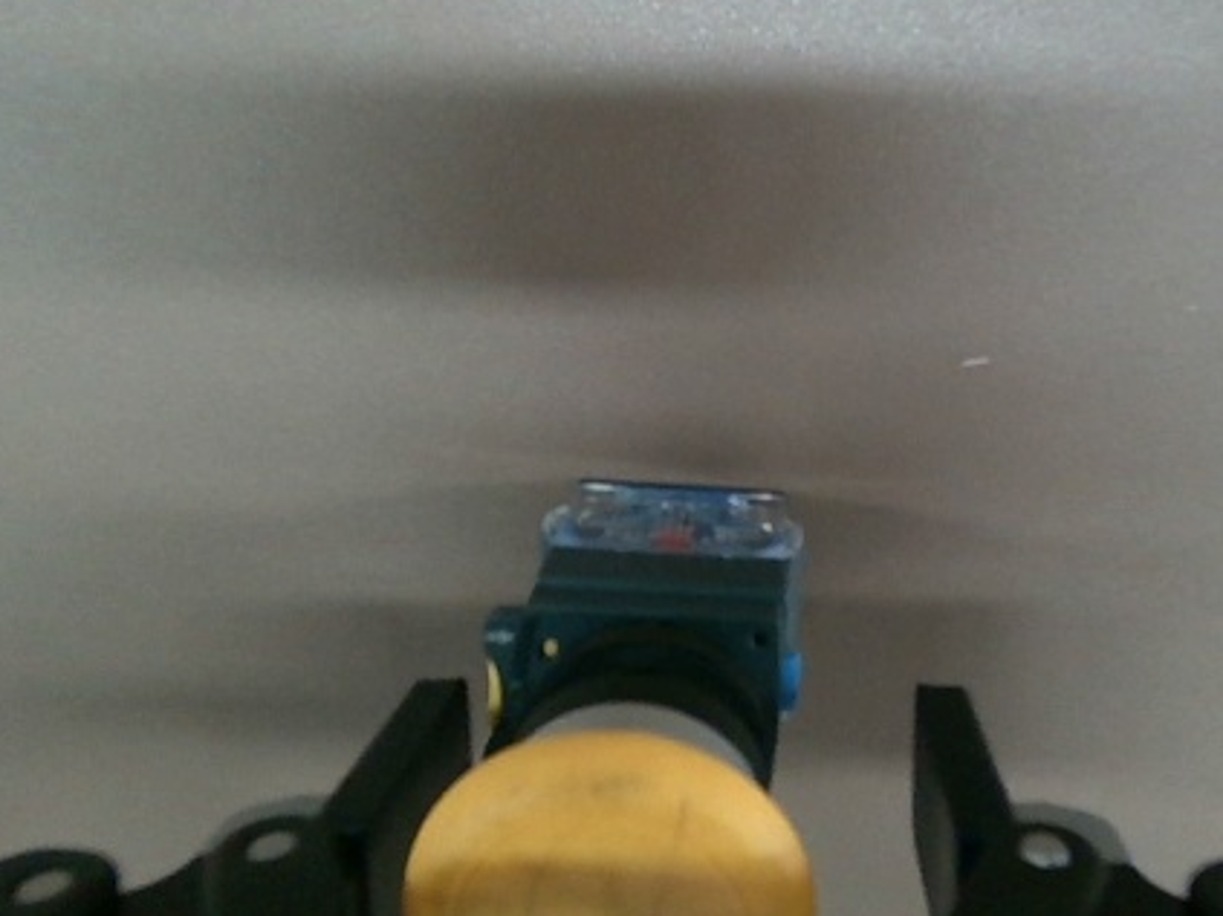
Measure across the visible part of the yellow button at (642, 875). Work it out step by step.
Physical size ≈ 3.7 cm
Edge pixels: (406, 875), (810, 875)
Size in pixels = 810 − 406 = 404 px
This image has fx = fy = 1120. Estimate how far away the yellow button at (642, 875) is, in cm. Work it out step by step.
Depth = focal length × physical size / size in pixels = 1120 × 3.7 / 404 = 10.3 cm
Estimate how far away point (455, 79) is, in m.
0.159
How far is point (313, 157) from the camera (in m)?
0.161
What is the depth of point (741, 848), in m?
0.099
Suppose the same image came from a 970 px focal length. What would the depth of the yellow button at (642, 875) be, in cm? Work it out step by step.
Depth = focal length × physical size / size in pixels = 970 × 3.7 / 404 = 8.9 cm
